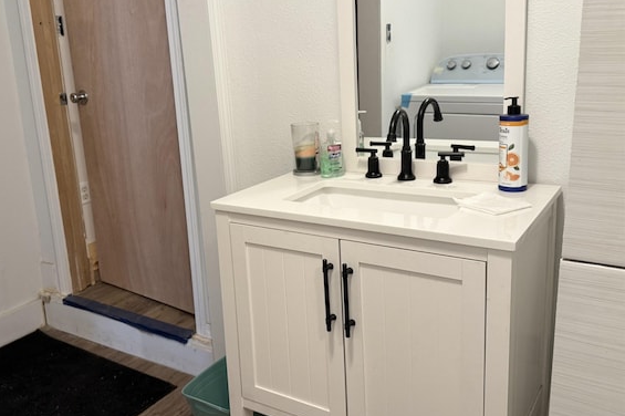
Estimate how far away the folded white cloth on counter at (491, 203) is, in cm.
145.1
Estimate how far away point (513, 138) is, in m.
1.53
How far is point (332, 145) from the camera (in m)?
1.85
